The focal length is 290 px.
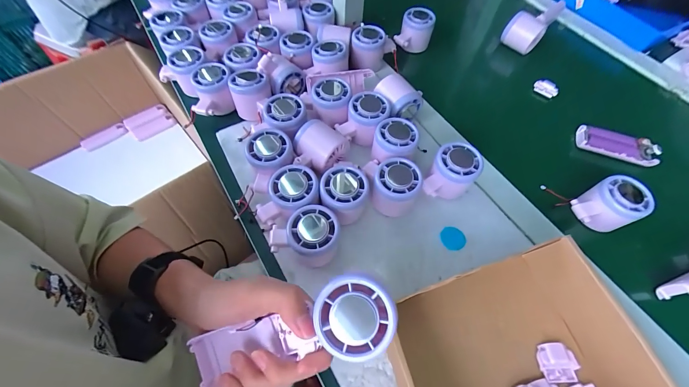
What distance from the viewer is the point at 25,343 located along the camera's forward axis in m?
0.17

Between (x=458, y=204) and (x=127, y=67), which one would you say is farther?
(x=127, y=67)

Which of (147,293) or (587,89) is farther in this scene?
(587,89)

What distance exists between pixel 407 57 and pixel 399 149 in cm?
28.9

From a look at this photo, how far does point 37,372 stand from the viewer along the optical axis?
17.2 cm

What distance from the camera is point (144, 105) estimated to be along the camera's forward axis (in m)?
0.79

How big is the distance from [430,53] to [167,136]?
68.4cm

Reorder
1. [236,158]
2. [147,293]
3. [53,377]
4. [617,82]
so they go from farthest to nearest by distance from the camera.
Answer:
[617,82] → [236,158] → [147,293] → [53,377]

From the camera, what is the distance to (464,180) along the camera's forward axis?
33.8 cm

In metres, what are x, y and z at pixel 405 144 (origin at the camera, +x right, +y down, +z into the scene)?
(0.074, -0.060, 0.354)

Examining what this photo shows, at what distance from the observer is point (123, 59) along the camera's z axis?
2.366 feet

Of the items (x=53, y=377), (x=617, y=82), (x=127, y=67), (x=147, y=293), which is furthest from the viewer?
(x=127, y=67)

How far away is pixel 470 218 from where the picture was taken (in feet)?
1.20

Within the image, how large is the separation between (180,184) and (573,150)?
63.7 cm

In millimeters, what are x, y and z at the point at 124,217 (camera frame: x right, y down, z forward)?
(-253, 28, 337)

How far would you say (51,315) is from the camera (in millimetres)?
204

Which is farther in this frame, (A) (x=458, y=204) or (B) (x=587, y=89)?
(B) (x=587, y=89)

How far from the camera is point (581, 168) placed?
461 millimetres

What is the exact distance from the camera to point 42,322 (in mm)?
193

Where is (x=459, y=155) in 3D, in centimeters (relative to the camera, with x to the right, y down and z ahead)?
(13.9, -4.5, 35.2)

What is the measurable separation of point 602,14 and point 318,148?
0.68 metres

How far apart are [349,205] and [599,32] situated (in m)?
0.66

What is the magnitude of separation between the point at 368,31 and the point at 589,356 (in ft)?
1.69
